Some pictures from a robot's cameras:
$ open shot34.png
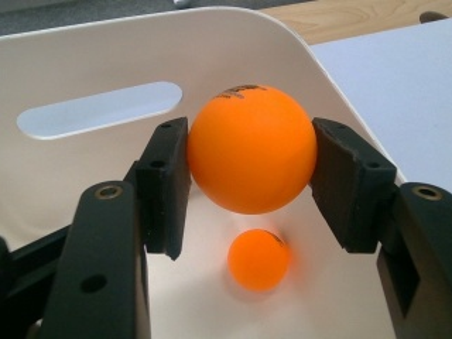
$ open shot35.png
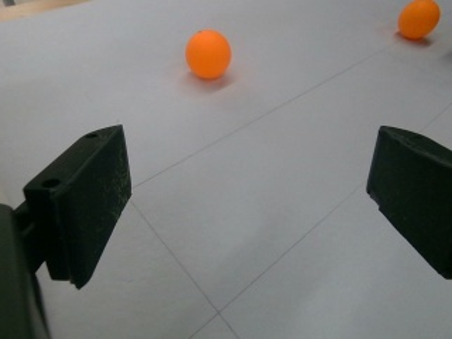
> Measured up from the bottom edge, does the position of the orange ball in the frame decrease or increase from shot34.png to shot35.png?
increase
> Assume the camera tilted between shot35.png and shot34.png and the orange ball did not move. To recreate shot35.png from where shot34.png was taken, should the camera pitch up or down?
down
